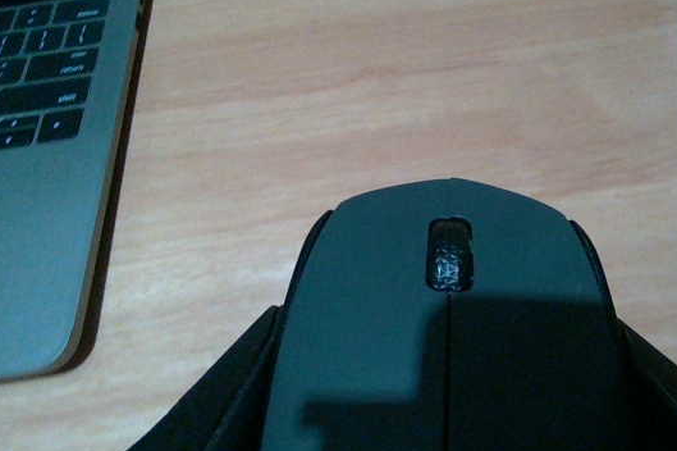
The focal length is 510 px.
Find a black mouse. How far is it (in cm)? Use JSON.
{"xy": [451, 360], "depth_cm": 7.8}
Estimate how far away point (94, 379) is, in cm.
15.8
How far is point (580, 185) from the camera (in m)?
0.177
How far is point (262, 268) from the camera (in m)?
0.172
